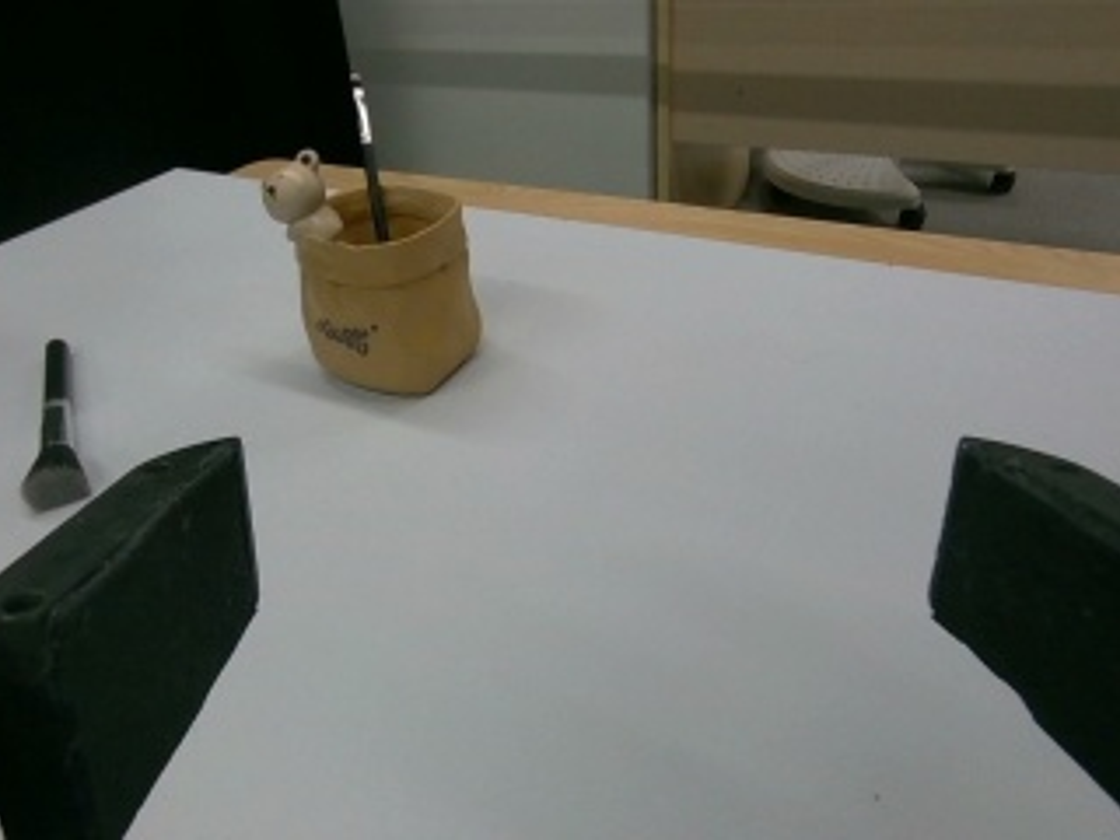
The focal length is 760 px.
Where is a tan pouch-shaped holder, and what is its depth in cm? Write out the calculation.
Pixel: (386, 292)
Endpoints: (301, 300), (471, 283)
Size in the image = sqrt((471 - 301)^2 + (300 - 283)^2) = 171 px
Physical size: about 7.8 cm
Distance = focal length * physical size / size in the image = 760 * 7.8 / 171 = 34.7 cm
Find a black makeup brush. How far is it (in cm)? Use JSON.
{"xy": [54, 425], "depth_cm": 34.7}
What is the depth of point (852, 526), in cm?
26.2
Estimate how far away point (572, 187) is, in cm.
165.8
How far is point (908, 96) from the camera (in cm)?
128.4
